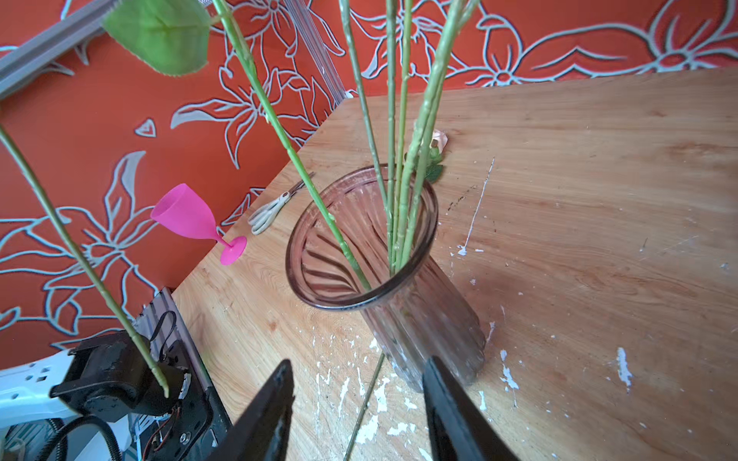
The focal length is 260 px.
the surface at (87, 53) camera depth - 48 cm
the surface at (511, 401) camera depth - 24 cm
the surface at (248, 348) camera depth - 41 cm
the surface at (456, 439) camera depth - 7 cm
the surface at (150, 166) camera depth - 58 cm
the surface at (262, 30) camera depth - 67 cm
